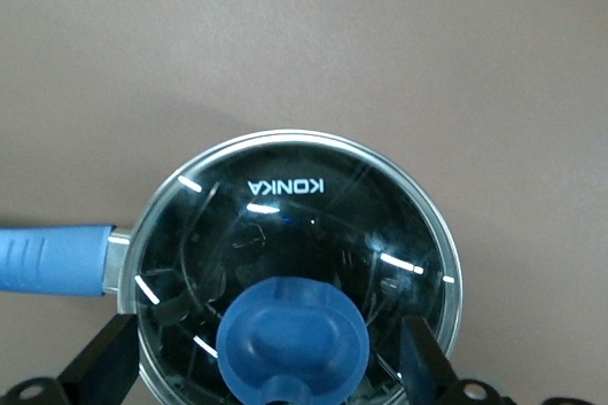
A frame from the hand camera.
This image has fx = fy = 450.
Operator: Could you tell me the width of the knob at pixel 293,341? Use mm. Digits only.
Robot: 60
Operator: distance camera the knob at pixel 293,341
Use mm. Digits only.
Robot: 172
